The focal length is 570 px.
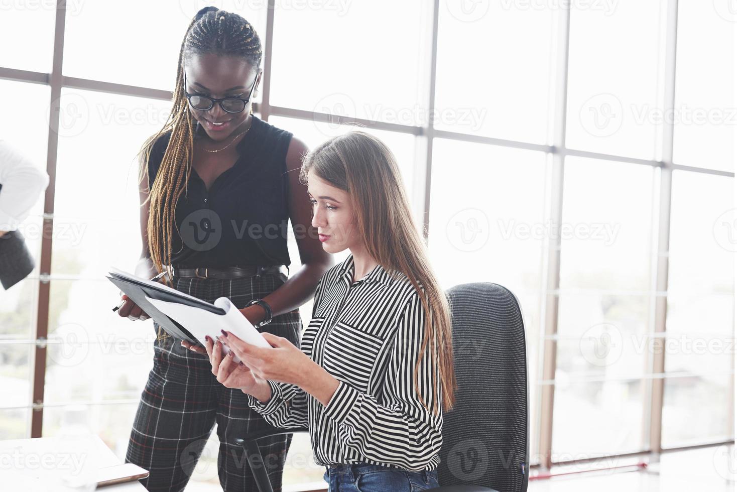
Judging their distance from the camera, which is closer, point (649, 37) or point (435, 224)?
point (435, 224)

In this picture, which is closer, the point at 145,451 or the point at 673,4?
the point at 145,451

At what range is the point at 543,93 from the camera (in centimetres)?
359

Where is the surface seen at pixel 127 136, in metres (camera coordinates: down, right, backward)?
(-0.49, -1.08, -2.54)

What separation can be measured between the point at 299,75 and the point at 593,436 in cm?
291

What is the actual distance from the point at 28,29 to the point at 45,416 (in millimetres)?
1633

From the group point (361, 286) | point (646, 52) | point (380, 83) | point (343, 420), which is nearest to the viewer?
point (343, 420)

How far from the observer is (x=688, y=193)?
4.08 meters

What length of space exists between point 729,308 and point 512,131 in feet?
7.45

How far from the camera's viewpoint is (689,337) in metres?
4.07

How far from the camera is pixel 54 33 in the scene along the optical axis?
7.79ft

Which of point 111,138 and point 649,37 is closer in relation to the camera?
point 111,138

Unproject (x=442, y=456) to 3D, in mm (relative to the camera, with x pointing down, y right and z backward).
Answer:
(470, 164, -1269)

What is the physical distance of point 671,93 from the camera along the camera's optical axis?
393 cm

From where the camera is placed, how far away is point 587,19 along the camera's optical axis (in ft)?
12.1

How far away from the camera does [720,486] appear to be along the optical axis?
3.38m

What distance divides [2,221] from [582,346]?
3252mm

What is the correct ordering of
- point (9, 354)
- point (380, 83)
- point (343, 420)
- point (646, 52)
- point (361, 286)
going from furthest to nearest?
point (646, 52), point (380, 83), point (9, 354), point (361, 286), point (343, 420)

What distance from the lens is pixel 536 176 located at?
141 inches

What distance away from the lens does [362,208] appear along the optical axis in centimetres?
126

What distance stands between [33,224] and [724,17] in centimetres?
465

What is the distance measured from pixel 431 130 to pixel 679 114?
200cm

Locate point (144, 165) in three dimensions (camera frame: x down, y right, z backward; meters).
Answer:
(-0.21, -0.58, -1.48)
